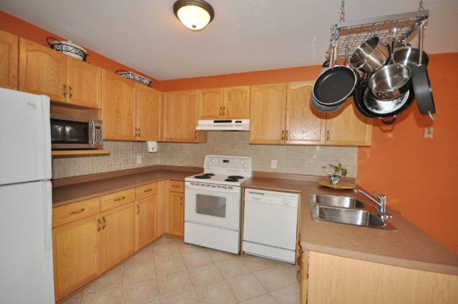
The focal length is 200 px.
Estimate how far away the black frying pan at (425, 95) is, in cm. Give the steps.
Edges: (420, 65), (431, 119)
Physical size ≈ 31.0 cm
Size in pixels = √((431 − 420)² + (119 − 65)²) = 55 px
Depth = focal length × physical size ÷ size in pixels = 200 × 31.0 ÷ 55 = 112.7 cm
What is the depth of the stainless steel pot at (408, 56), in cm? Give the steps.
Edges: (392, 54), (429, 61)
Physical size ≈ 23.5 cm
Size in pixels = √((429 − 392)² + (61 − 54)²) = 38 px
Depth = focal length × physical size ÷ size in pixels = 200 × 23.5 ÷ 38 = 123.7 cm
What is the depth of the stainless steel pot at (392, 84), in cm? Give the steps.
Edges: (368, 81), (410, 81)
Physical size ≈ 27.2 cm
Size in pixels = 410 − 368 = 42 px
Depth = focal length × physical size ÷ size in pixels = 200 × 27.2 ÷ 42 = 129.5 cm
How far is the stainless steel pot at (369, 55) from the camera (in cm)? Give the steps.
Edges: (354, 68), (381, 41)
Physical size ≈ 24.9 cm
Size in pixels = √((381 − 354)² + (68 − 41)²) = 38 px
Depth = focal length × physical size ÷ size in pixels = 200 × 24.9 ÷ 38 = 131.1 cm
